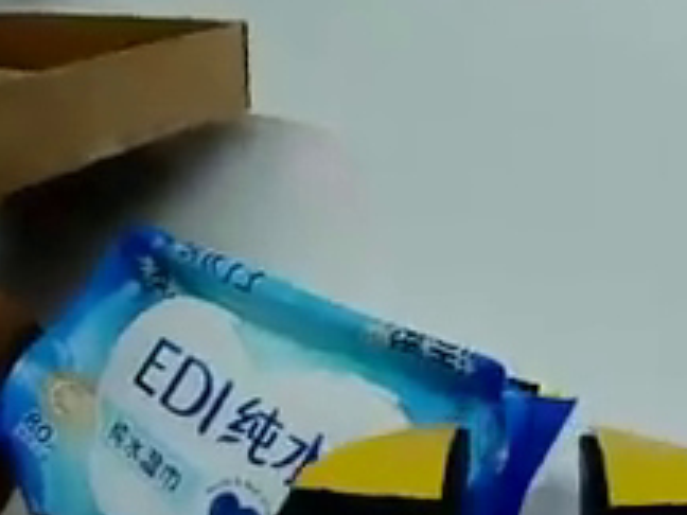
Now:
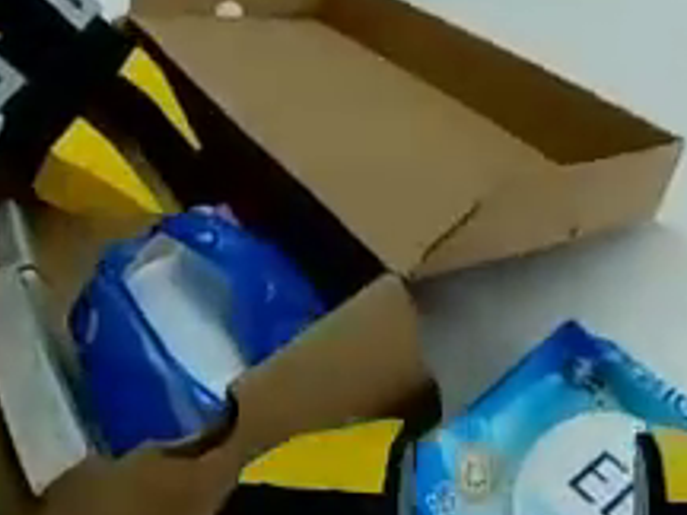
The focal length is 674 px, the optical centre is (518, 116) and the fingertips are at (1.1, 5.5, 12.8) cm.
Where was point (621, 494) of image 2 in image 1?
[177, 377]
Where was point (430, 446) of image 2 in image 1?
[13, 381]
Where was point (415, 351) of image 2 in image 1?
[8, 298]
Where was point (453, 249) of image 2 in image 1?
out of view
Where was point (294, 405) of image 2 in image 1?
out of view
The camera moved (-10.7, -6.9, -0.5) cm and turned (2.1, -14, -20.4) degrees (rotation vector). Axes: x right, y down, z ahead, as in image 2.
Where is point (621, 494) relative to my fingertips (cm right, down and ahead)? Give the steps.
Match in image 1: (177, 377)
Lens distortion: too large to triangulate
Estimated depth ~ 18.5 cm
Right of the camera ~ 3.2 cm
Down from the camera ~ 11.8 cm
From the fingertips = (right, down, depth) - fingertips = (3.2, 11.8, 18.5) - (1.1, 5.5, 12.8) = (2.1, 6.3, 5.7) cm
Is that point where the fingertips would close? no
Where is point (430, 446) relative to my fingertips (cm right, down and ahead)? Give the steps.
Match in image 1: (13, 381)
Lens distortion: too large to triangulate
Estimated depth ~ 19.3 cm
Right of the camera ~ -2.8 cm
Down from the camera ~ 10.4 cm
From the fingertips = (right, down, depth) - fingertips = (-2.8, 10.4, 19.3) - (1.1, 5.5, 12.8) = (-3.9, 4.9, 6.5) cm
Is that point where the fingertips would close? no
